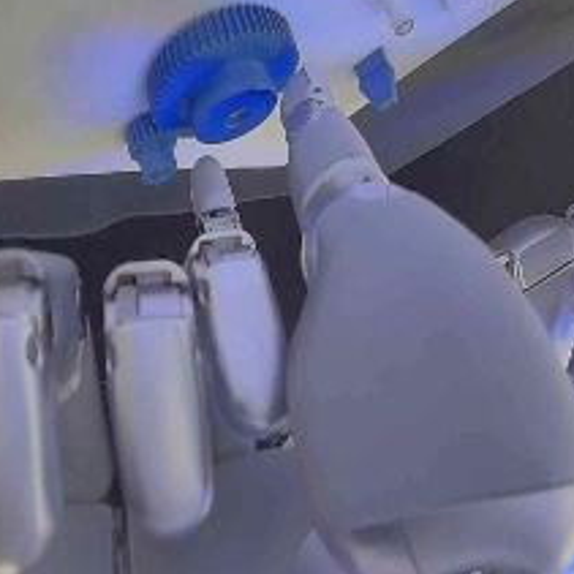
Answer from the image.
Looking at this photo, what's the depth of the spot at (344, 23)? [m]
About 0.143 metres from the camera.
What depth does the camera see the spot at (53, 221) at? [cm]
Roughly 19.9 centimetres from the viewpoint.
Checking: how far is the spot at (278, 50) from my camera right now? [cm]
Its depth is about 12.1 centimetres.
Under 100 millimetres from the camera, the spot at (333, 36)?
no
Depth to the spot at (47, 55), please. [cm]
About 8.7 centimetres.
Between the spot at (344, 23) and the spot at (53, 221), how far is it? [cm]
It's about 18.9 centimetres.
